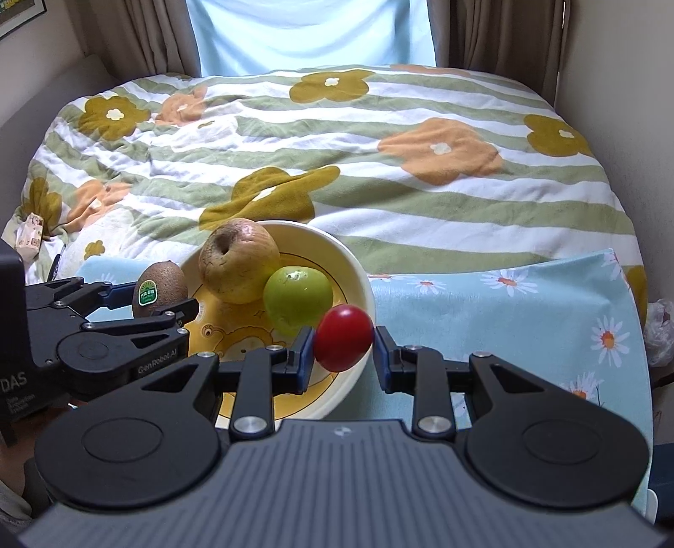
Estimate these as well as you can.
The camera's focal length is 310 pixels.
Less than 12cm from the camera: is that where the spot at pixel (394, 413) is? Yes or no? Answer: no
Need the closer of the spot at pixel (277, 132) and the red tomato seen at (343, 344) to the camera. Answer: the red tomato seen at (343, 344)
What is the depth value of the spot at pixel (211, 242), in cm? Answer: ~24.9cm
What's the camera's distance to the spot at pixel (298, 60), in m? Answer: ~1.234m
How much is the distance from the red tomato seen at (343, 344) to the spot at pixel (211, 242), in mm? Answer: ~171mm
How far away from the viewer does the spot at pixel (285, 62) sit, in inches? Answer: ~49.0in
